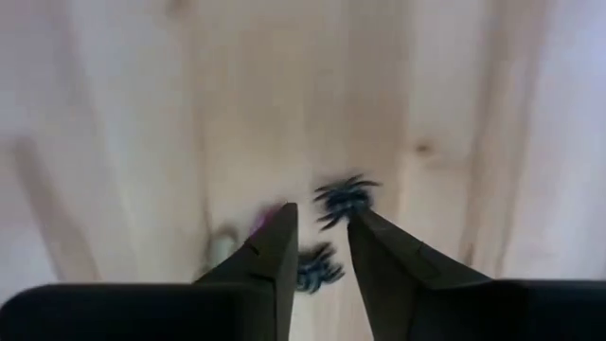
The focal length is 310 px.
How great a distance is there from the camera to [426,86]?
0.13 meters

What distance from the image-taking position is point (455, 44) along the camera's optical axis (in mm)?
126

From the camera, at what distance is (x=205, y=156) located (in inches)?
5.49

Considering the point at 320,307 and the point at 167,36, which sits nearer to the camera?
the point at 167,36

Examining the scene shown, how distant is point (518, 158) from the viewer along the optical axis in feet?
0.47

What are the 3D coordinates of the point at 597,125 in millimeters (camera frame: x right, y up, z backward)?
(134, 19, -138)

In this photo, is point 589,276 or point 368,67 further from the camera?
point 589,276

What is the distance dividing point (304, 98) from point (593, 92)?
12.7 cm

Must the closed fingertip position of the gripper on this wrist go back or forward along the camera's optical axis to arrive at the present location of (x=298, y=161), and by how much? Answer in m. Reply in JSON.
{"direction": "forward", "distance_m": 0.032}

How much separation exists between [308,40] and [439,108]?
0.210 feet

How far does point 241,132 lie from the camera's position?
0.447 ft

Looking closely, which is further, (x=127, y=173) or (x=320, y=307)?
(x=320, y=307)

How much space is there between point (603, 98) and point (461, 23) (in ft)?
0.24

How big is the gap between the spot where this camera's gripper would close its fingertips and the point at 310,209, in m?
0.04

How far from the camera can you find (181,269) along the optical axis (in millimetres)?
158

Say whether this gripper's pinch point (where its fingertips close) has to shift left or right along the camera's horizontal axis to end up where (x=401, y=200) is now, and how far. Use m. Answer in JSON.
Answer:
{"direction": "right", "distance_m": 0.038}

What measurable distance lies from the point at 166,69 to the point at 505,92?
14.5 centimetres

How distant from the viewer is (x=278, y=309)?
62 mm

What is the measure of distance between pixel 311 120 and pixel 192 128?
5.2 centimetres

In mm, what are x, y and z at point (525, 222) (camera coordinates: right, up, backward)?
(113, -27, -153)

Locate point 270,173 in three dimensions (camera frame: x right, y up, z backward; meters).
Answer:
(-0.014, -0.003, -0.143)

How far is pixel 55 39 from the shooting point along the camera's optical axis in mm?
123

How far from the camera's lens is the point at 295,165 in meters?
0.14

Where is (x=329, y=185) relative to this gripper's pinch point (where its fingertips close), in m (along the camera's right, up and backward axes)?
(0.003, 0.011, -0.036)

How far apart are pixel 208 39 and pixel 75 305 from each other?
11.3 centimetres
